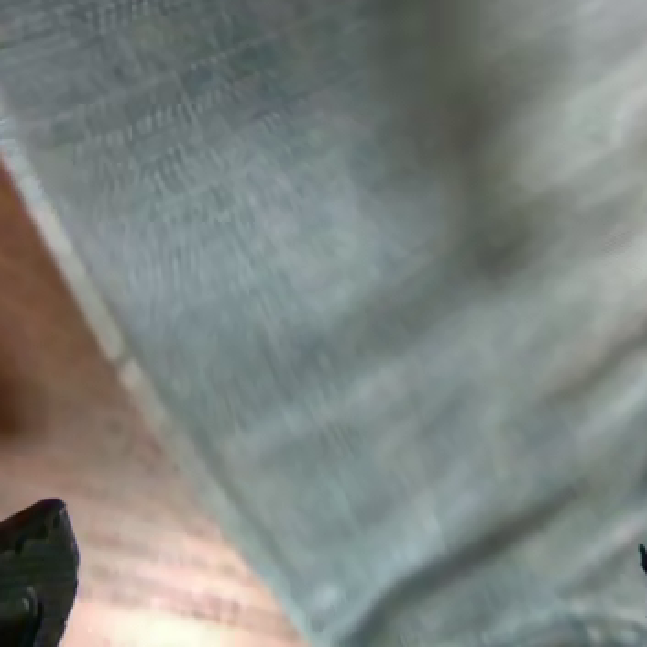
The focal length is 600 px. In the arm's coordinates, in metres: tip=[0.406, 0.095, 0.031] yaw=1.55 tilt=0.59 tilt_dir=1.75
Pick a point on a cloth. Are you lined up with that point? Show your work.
Cloth: at (420, 301)
Where the gripper would land: (260, 422)
Offset right in the picture ~ 0.043 m
Offset up in the picture ~ 0.020 m
Picture right, in the arm's axes = (cos(yaw), sin(yaw)) = (cos(1.55), sin(1.55)) = (0.021, 1.000)
Picture up, in the arm's axes = (-sin(yaw), cos(yaw)) = (-1.000, 0.021)
Move = offset right * picture right + offset up * picture up = 0.043 * (0.021, 1.000) + 0.020 * (-1.000, 0.021) = (-0.019, 0.043) m
Goal = tip + move = (0.406, 0.095) + (-0.019, 0.043) = (0.387, 0.138) m
Length of the move = sqrt((-0.019)**2 + 0.043**2) = 0.047 m
Lined up (within 0.02 m)? 0.047 >= 0.02, so no
